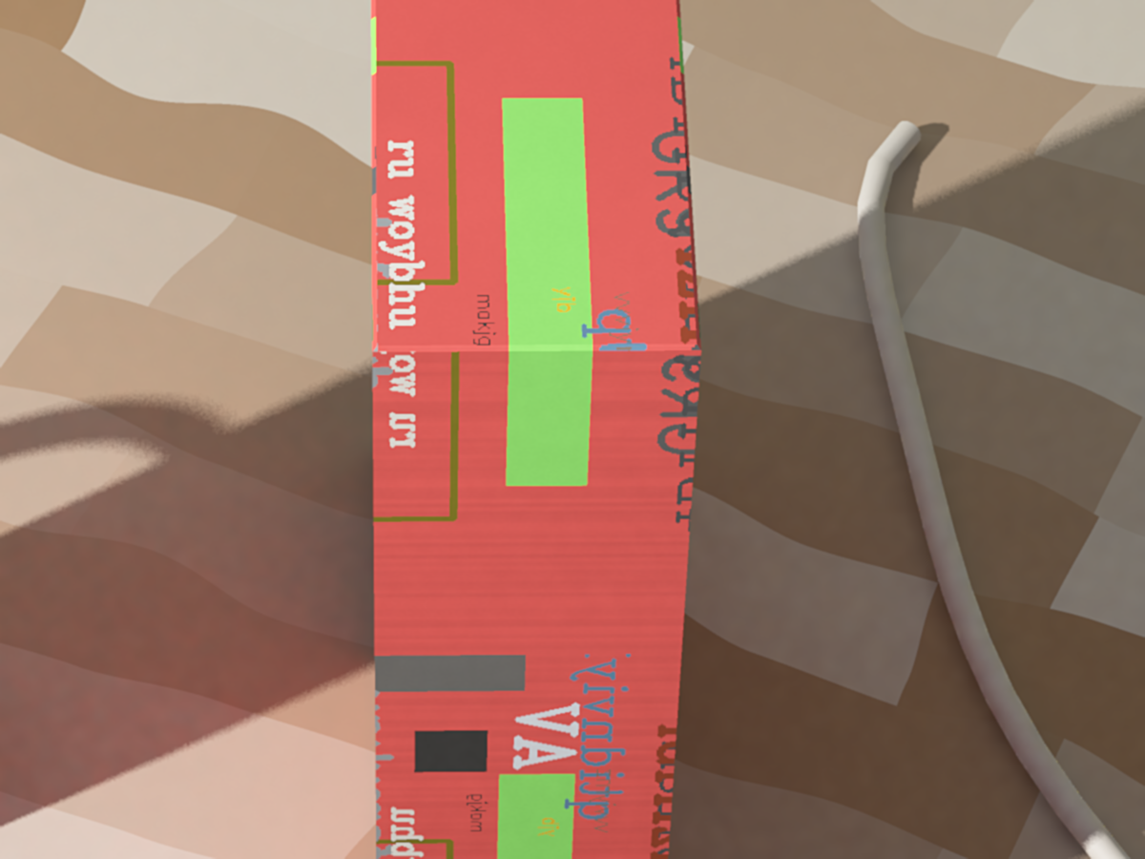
Of pixel (91,147) and pixel (642,348), the camera is farther from pixel (91,147).
The nearer to the camera, of pixel (598,232) and pixel (702,433), is pixel (598,232).
Seen from the camera, pixel (328,518) lies at a depth of 115.1cm.
Pixel (813,843) lies at roughly 109.5cm from the camera.
